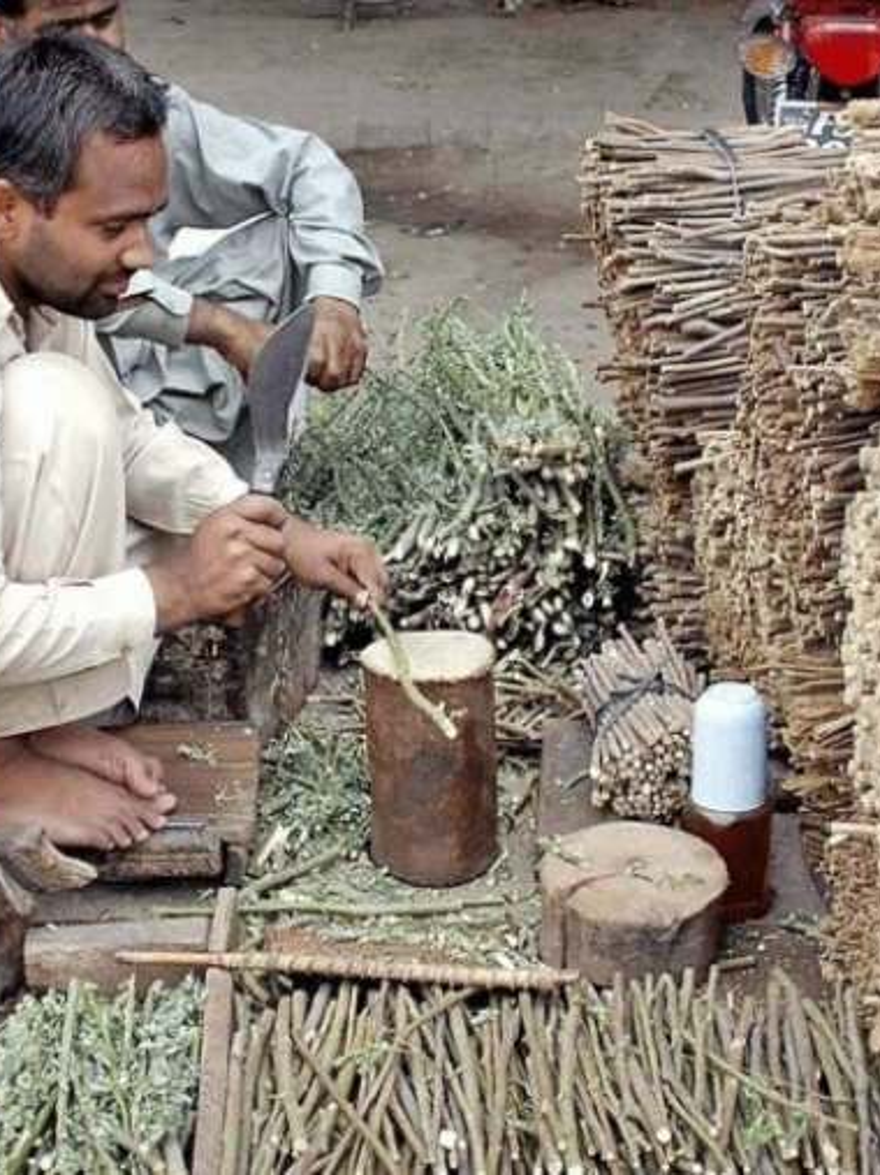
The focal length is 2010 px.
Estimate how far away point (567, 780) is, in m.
3.82
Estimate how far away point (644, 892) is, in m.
3.22
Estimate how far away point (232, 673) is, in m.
3.93
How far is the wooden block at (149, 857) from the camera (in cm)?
343.8
